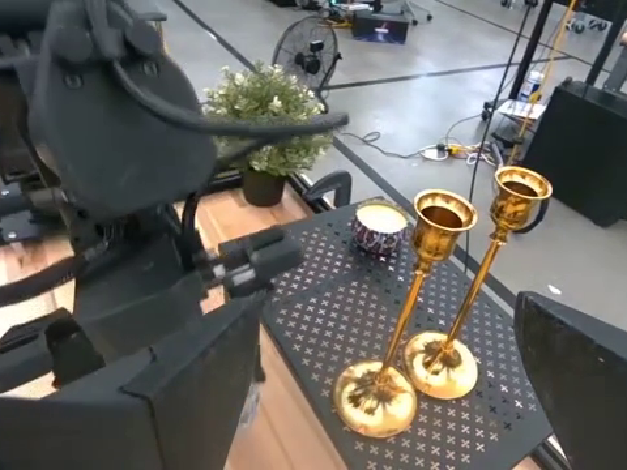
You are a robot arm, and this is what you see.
1. dist the spot at pixel [93, 367] to the spot at pixel [345, 329]? [millimeters]
around 205 mm
2. Please give distance of the spot at pixel [338, 65] from the spot at pixel [541, 110]. [millimeters]
around 1721 mm
3. depth from camera for the spot at pixel [96, 60]
[millimeters]
around 163 mm
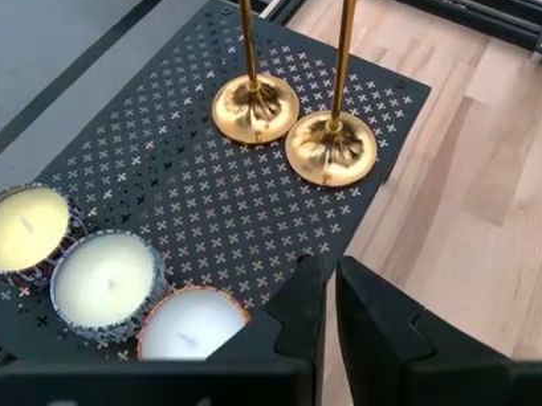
4. dist the spot at pixel [65, 124] to the spot at pixel [170, 335]? [millimeters]
around 1508 mm
5. Please give distance of the spot at pixel [449, 115] from the spot at pixel [395, 208]. [millimeters]
around 148 mm
6. depth from camera for the spot at pixel [309, 115]
[millimeters]
around 326 mm
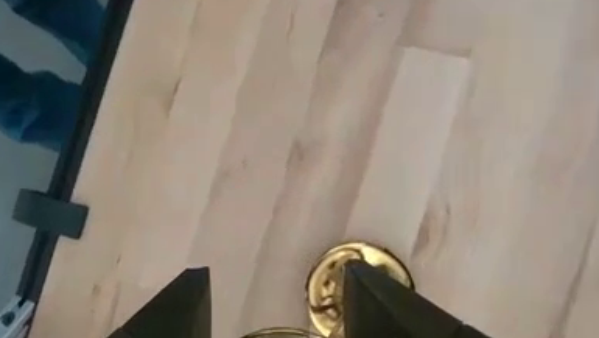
7. dist the spot at pixel [81, 52] to the spot at pixel [534, 206]? [millimeters]
around 1014 mm
8. Please give distance of the spot at pixel [126, 64] from the spot at pixel [238, 253]. [millimeters]
around 164 mm
9. depth from camera for the spot at pixel [476, 172]
[millimeters]
around 329 mm
